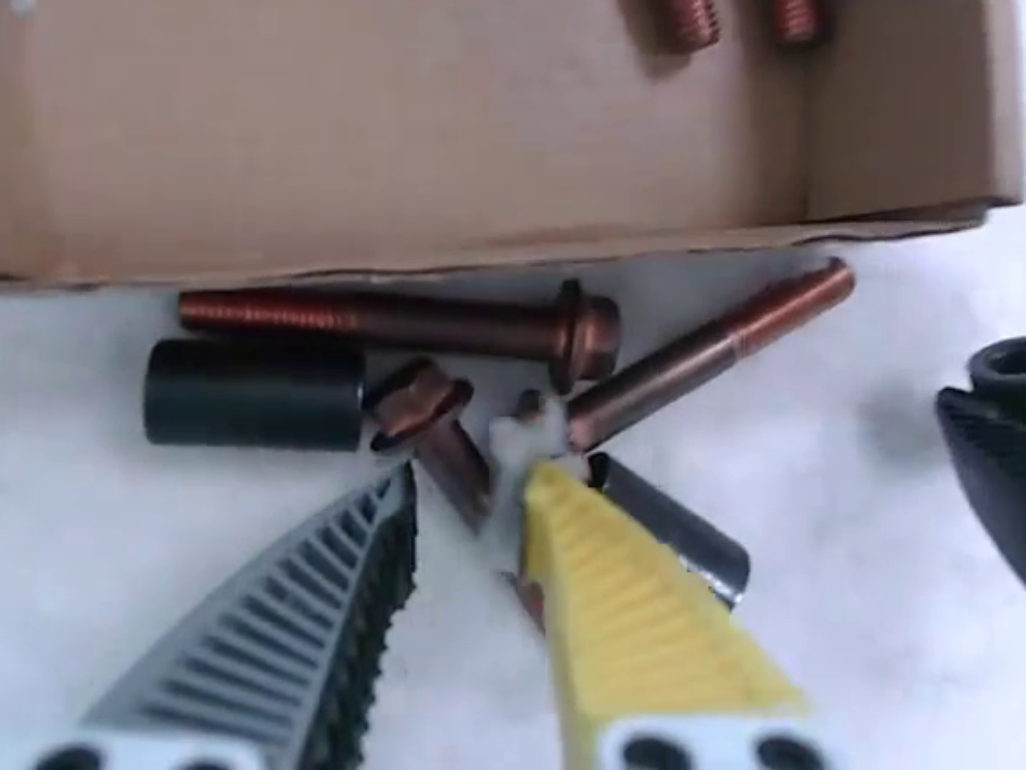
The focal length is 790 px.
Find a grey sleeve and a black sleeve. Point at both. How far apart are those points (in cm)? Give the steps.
Grey sleeve: at (671, 527), depth ≈ 15.4 cm
Black sleeve: at (253, 394), depth ≈ 14.2 cm
Difference in the image plane ≈ 8.2 cm
Depth difference = 15.4 - 14.2 = 1.2 cm
Total distance = √(difference in the image plane² + depth difference²) = √(8.2² + 1.2²) = 8.3 cm
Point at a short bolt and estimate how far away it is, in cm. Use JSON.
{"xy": [419, 405], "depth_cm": 15.2}
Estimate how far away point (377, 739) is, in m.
0.161
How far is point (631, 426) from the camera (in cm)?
16.9
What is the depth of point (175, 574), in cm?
15.4
